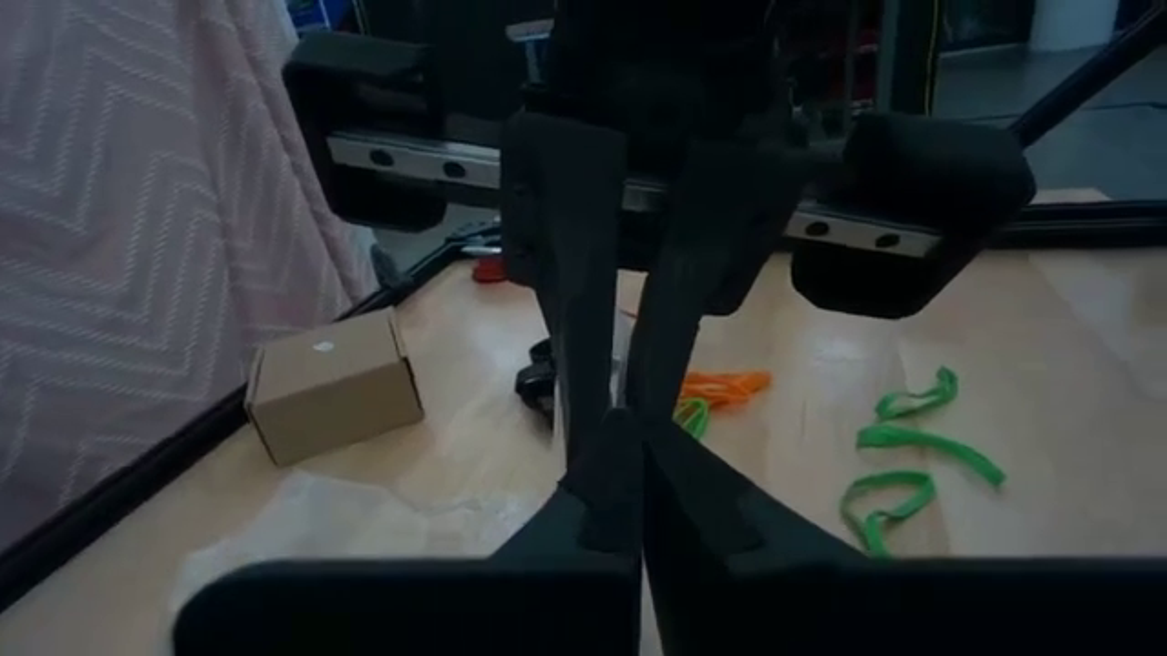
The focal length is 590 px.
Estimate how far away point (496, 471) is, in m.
0.36
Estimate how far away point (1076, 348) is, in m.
0.39
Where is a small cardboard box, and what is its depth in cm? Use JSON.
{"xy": [330, 389], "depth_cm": 39.0}
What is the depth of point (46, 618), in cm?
30.7
